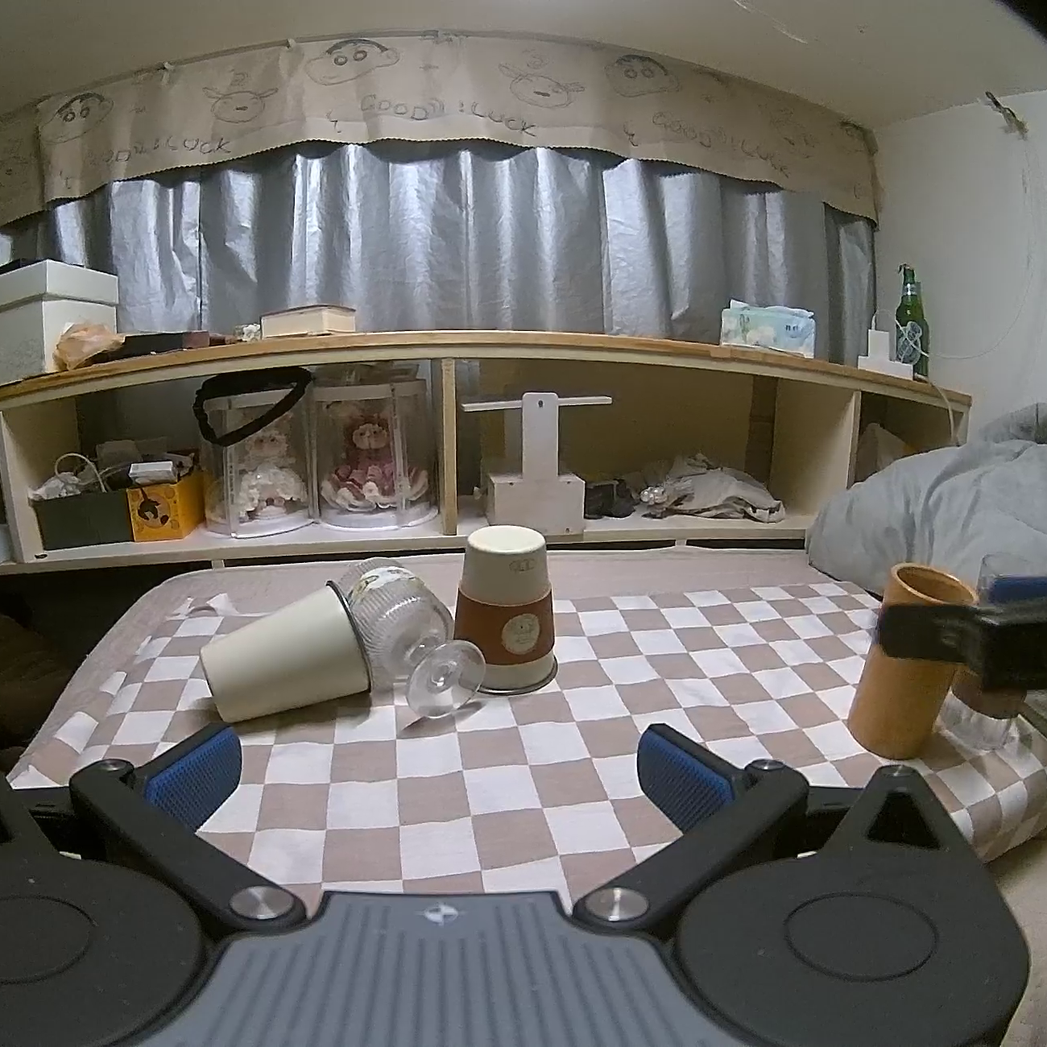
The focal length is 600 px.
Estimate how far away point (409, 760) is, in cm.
36.2
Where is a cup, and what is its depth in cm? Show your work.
Position in the image: (505, 590)
Endpoints: (497, 525), (508, 693)
Apparent size = sqrt((508 - 497)^2 + (693 - 525)^2) = 168 px
Real size ≈ 12.2 cm
Distance = focal length * real size / apparent size = 600 * 12.2 / 168 = 43.6 cm
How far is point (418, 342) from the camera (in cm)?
74.4
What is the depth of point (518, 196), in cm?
94.4
